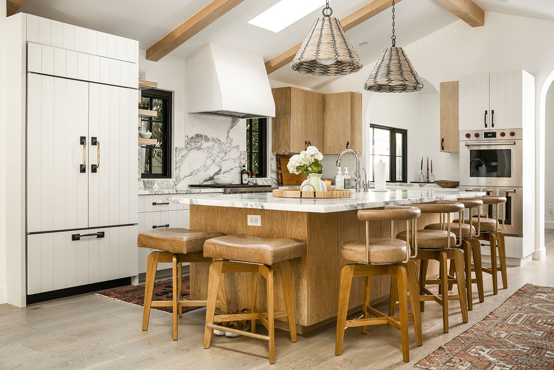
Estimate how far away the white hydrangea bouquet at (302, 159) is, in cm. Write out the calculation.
Edges: (286, 165), (322, 165)
Real size ≈ 26.0 cm
Size in pixels = 322 - 286 = 36 px
Focal length ≈ 490 px
Depth = focal length * real size / size in pixels = 490 * 26.0 / 36 = 353.9 cm
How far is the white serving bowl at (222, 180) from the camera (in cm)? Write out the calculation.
Edges: (213, 180), (233, 180)
Real size ≈ 23.9 cm
Size in pixels = 233 - 213 = 20 px
Depth = focal length * real size / size in pixels = 490 * 23.9 / 20 = 585.5 cm
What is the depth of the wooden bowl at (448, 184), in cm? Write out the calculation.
Edges: (434, 183), (459, 184)
Real size ≈ 31.0 cm
Size in pixels = sqrt((459 - 434)^2 + (184 - 183)^2) = 25 px
Depth = focal length * real size / size in pixels = 490 * 31.0 / 25 = 607.6 cm
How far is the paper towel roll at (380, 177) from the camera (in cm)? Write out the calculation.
Edges: (380, 159), (380, 191)
Real size ≈ 29.1 cm
Size in pixels = 191 - 159 = 32 px
Depth = focal length * real size / size in pixels = 490 * 29.1 / 32 = 445.6 cm
